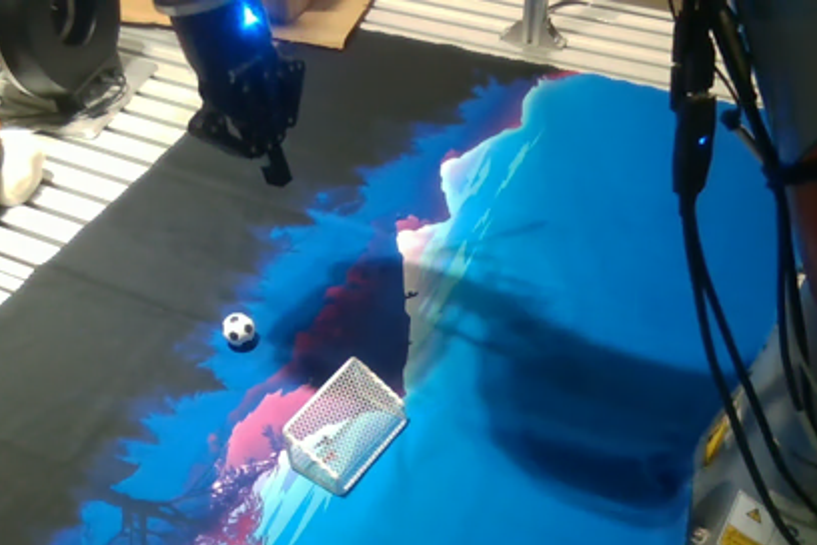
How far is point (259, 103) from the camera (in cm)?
77.8
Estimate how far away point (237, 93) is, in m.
0.757
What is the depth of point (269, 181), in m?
0.821
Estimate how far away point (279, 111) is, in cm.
79.0
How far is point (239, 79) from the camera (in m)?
0.754
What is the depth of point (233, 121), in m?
0.791
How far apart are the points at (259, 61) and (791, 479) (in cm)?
53.2
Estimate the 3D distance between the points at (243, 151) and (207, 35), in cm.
10.3
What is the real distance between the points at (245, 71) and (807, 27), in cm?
44.9
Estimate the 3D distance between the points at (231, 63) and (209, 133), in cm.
5.8
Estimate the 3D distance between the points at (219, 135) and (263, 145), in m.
0.050
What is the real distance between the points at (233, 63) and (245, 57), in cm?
1.1
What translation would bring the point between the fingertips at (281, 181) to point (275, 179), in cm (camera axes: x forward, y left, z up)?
-1.5, 0.4, -0.1
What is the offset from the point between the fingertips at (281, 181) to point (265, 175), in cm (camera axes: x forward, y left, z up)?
-1.5, 1.3, 0.3
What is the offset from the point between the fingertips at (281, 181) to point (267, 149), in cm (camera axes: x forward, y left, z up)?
-4.0, 0.7, 2.0
